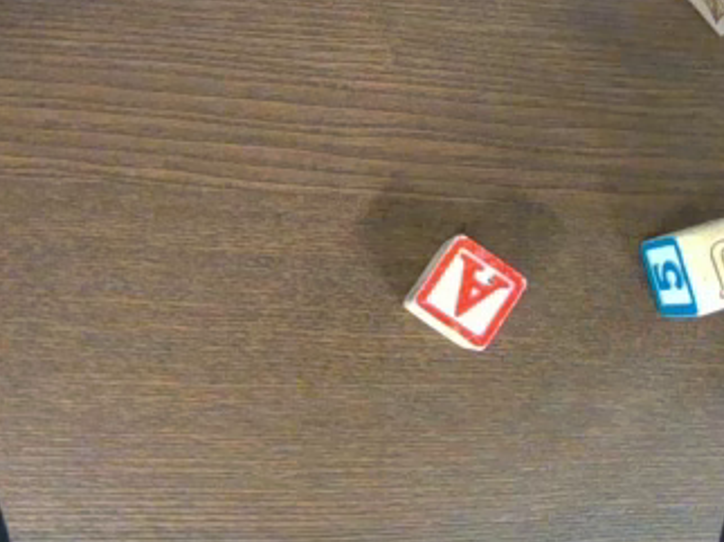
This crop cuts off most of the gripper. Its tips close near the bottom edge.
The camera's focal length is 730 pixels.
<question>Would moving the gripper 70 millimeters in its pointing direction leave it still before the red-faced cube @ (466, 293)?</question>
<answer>Yes</answer>
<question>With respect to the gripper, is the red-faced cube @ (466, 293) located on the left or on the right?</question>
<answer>Right</answer>
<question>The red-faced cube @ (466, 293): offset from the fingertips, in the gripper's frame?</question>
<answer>34 millimeters right, 47 millimeters down and 151 millimeters forward</answer>
